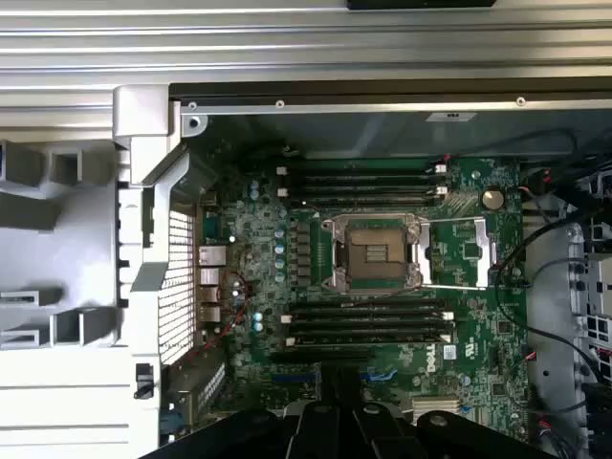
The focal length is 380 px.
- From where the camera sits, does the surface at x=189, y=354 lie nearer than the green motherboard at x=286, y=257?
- yes
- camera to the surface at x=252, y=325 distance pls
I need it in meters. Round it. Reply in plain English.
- The surface at x=252, y=325 is at a depth of 0.36 meters.
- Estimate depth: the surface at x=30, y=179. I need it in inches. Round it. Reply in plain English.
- The distance from the camera to the surface at x=30, y=179 is 14 inches.
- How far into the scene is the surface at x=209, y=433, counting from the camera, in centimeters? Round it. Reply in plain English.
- The surface at x=209, y=433 lies at roughly 9 centimeters from the camera.
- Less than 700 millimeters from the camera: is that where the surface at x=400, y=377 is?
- yes
